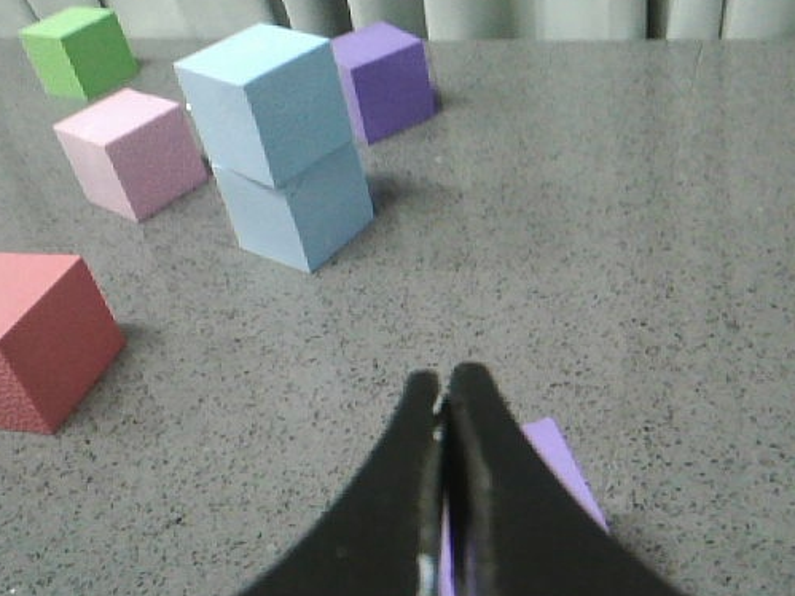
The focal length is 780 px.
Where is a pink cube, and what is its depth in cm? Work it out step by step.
Position in the image: (129, 147)
Opposite edges: (106, 97), (161, 207)
Apparent span = sqrt((161 - 106)^2 + (207 - 97)^2) = 123 px
Real span: about 8.5 cm
Distance from the camera = focal length * real span / apparent span = 780 * 8.5 / 123 = 53.9 cm
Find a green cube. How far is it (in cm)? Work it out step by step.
Position in the image: (77, 48)
Opposite edges: (37, 74), (121, 34)
Apparent span = sqrt((121 - 37)^2 + (74 - 34)^2) = 93 px
Real span: about 8.3 cm
Distance from the camera = focal length * real span / apparent span = 780 * 8.3 / 93 = 69.6 cm
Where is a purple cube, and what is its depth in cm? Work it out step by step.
Position in the image: (381, 59)
Opposite edges: (372, 24), (399, 131)
Apparent span = sqrt((399 - 372)^2 + (131 - 24)^2) = 110 px
Real span: about 8.2 cm
Distance from the camera = focal length * real span / apparent span = 780 * 8.2 / 110 = 58.1 cm
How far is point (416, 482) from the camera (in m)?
0.082
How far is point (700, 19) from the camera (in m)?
0.622
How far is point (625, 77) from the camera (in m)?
0.593
